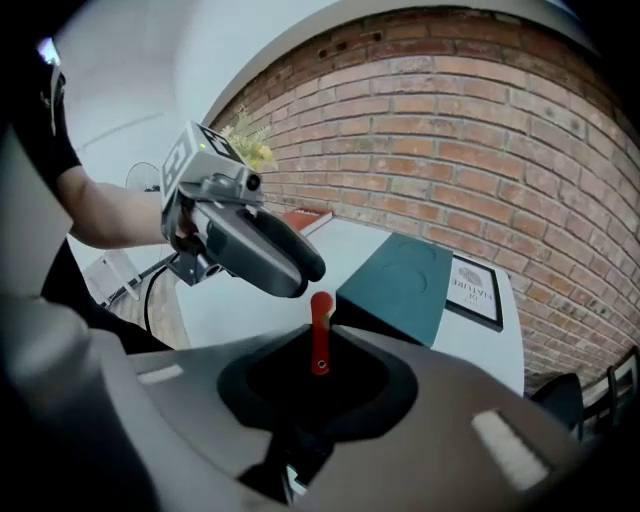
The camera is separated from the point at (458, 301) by 0.239 metres.
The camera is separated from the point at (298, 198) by 0.714 metres.
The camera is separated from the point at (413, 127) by 0.296 metres.
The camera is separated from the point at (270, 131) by 0.599 metres.
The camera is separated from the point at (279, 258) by 0.099 metres.
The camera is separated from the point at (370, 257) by 0.286 metres.
